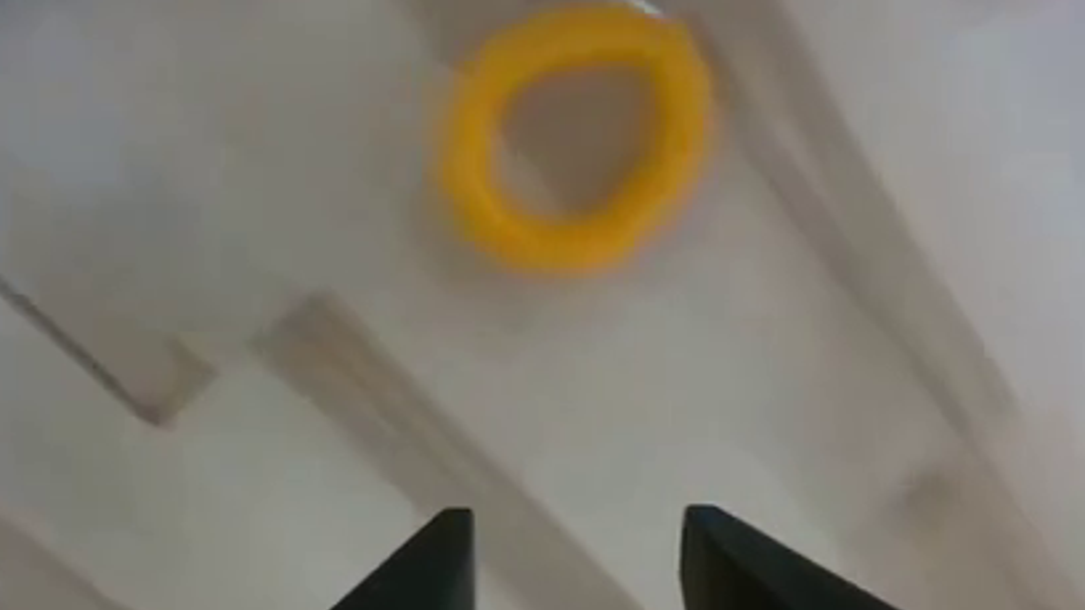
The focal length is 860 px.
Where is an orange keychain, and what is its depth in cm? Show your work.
Pixel: (584, 35)
Edges: (574, 1), (574, 271)
Apparent size = 271 − 1 = 270 px
Physical size ≈ 5.0 cm
Distance from the camera = focal length × physical size ÷ apparent size = 860 × 5.0 ÷ 270 = 15.9 cm
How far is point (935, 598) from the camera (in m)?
0.223
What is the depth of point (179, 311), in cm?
16.2
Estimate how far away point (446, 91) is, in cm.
16.1
